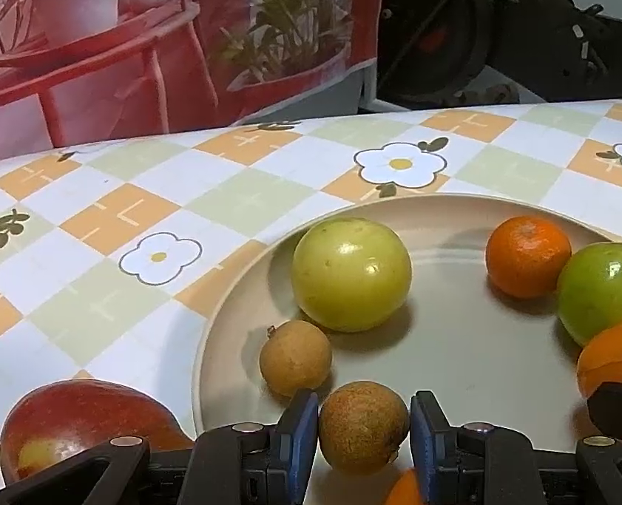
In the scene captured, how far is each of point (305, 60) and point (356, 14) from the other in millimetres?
180

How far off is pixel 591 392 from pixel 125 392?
0.484ft

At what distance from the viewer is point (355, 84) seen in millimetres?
1288

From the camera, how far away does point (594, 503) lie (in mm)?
74

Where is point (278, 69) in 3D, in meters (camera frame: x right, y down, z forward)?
(-0.068, -0.362, 1.056)

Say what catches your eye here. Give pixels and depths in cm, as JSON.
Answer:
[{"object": "yellow-green apple", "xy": [353, 274], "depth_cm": 20.8}, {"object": "green apple", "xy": [612, 293], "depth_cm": 18.5}, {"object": "small brown fruit", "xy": [362, 428], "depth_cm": 14.6}, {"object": "red fruit", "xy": [76, 424], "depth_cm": 13.6}, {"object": "round beige plate", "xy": [239, 336], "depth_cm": 21.1}, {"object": "tangerine", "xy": [529, 256], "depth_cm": 22.0}]

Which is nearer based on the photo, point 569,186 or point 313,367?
point 313,367

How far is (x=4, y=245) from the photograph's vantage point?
30.3 centimetres

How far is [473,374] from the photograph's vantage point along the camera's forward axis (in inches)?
8.22

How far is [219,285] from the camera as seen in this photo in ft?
0.865

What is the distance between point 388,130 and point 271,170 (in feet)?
0.303

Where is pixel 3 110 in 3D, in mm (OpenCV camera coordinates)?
(-430, -198, 668)

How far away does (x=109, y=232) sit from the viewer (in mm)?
304

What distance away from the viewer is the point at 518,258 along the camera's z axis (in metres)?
0.222

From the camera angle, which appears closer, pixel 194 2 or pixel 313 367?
pixel 313 367

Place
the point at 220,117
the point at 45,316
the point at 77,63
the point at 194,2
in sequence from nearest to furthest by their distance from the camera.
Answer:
the point at 45,316 < the point at 77,63 < the point at 194,2 < the point at 220,117

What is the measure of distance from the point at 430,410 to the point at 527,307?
0.122 meters

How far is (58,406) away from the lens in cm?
14.0
